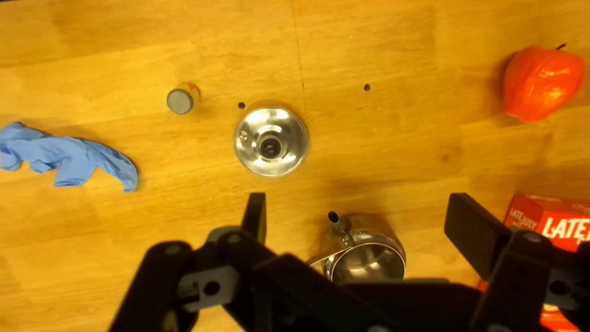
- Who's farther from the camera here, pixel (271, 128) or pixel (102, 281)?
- pixel (102, 281)
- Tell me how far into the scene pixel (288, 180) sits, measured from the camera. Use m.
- 0.463 m
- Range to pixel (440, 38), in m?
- 0.407 m
